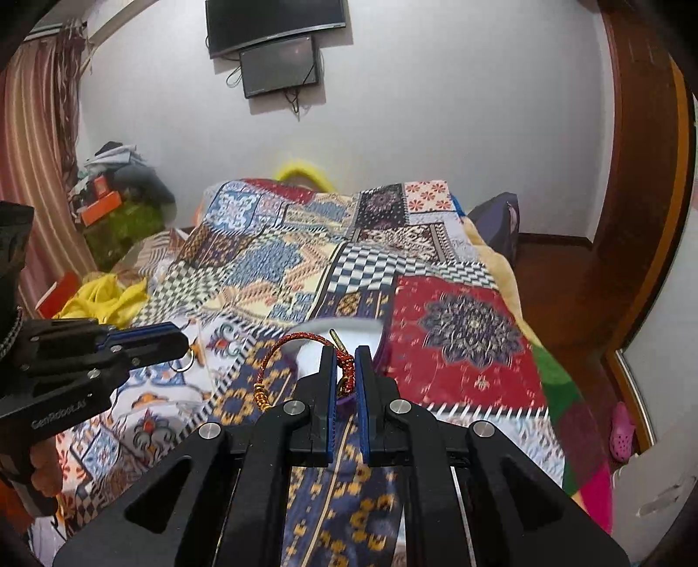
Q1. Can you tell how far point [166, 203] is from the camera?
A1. About 150.3 cm

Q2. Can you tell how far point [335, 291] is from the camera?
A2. About 35.2 cm

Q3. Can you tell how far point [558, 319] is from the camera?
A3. About 98.0 cm

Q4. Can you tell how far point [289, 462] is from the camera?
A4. About 6.4 cm

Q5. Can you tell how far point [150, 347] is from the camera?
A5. About 12.2 cm

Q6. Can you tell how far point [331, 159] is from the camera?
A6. About 132.1 cm

